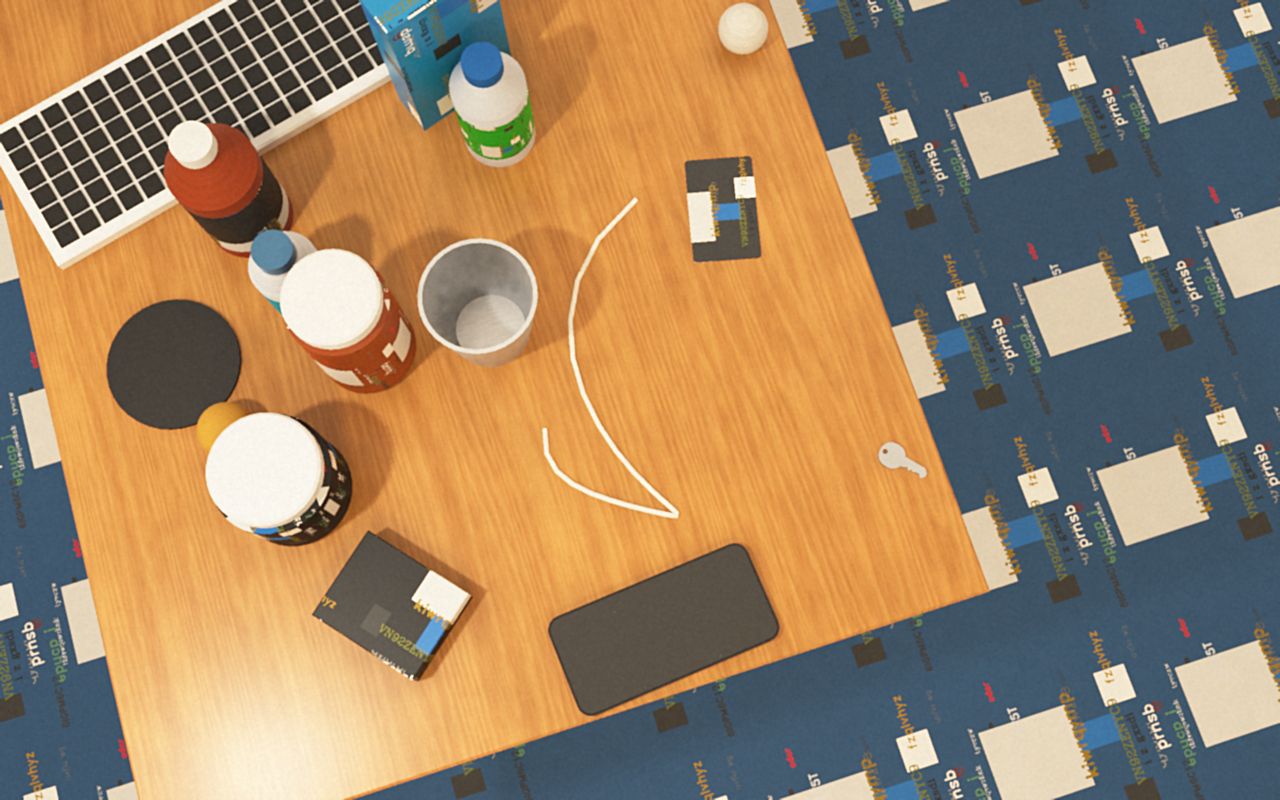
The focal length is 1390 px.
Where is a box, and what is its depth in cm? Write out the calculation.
Position in the image: (392, 606)
Edges: (340, 572), (444, 639)
Span in pixels = √((444 − 340)² + (639 − 572)²) = 124 px
Physical span ≈ 9.1 cm
Depth = focal length × physical span / span in pixels = 1390 × 9.1 / 124 = 102.0 cm
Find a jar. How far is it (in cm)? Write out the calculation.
Position in the image: (279, 479)
Edges: (213, 445), (346, 511)
Span in pixels = √((346 − 213)² + (511 − 445)²) = 148 px
Physical span ≈ 11.2 cm
Depth = focal length × physical span / span in pixels = 1390 × 11.2 / 148 = 105.2 cm
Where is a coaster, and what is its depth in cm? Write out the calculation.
Position in the image: (173, 363)
Edges: (119, 404), (226, 322)
Span in pixels = √((226 − 119)² + (404 − 322)²) = 135 px
Physical span ≈ 10.2 cm
Depth = focal length × physical span / span in pixels = 1390 × 10.2 / 135 = 105.0 cm
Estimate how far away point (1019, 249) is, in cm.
204.5
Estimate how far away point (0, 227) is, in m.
2.06
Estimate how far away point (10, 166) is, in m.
1.10
